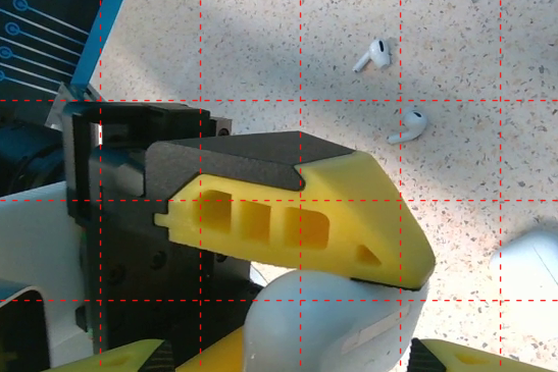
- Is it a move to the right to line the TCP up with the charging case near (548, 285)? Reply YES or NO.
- YES
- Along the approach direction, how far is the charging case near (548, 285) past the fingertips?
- Around 11.6cm
